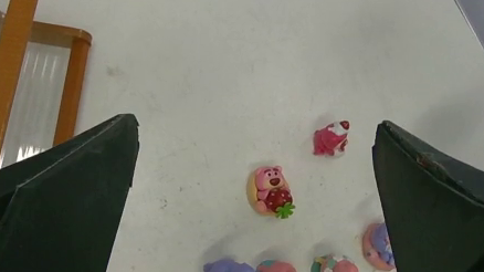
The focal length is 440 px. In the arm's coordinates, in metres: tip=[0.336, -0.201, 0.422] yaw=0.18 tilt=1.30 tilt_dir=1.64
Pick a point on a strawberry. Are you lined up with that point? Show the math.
Strawberry: at (274, 194)
Where the gripper would land, going straight down: (135, 217)
Gap right in the picture ≈ 0.159 m
Gap up in the picture ≈ 0.032 m
Picture right, in the arm's axes = (cos(yaw), sin(yaw)) = (cos(0.18), sin(0.18)) = (0.984, 0.179)
Picture up, in the arm's axes = (-sin(yaw), cos(yaw)) = (-0.179, 0.984)
Move = gap right * picture right + gap up * picture up = 0.159 * (0.984, 0.179) + 0.032 * (-0.179, 0.984) = (0.151, 0.060) m
New position = tip + move = (0.336, -0.201) + (0.151, 0.060) = (0.487, -0.141) m
Distance to move = sqrt(0.151^2 + 0.060^2) = 0.162 m
Lined up (within 0.02 m)? 0.162 >= 0.02, so no
